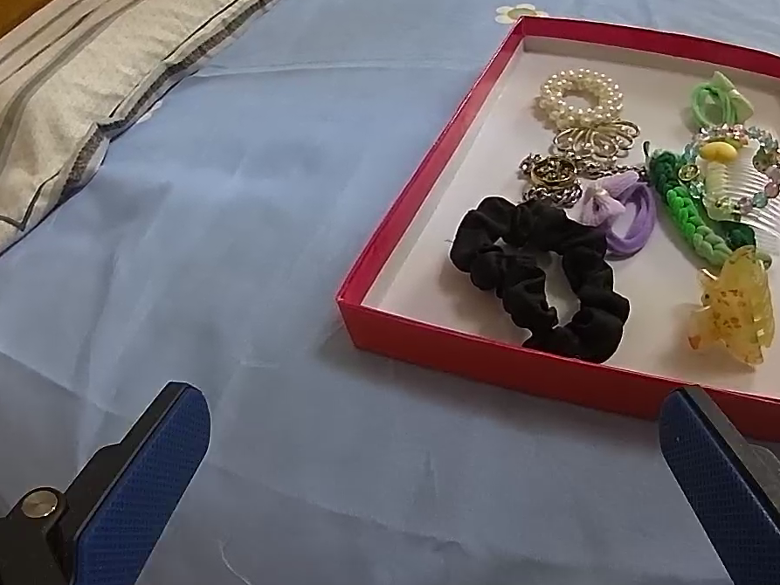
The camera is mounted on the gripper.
Which border of the frame, right or left, lies nearest the black scrunchie? Answer: right
Suppose a robot must pull the black scrunchie, not push it, so it lines up with the image centre. Which side of the black scrunchie should the gripper hold, right or left? Answer: left
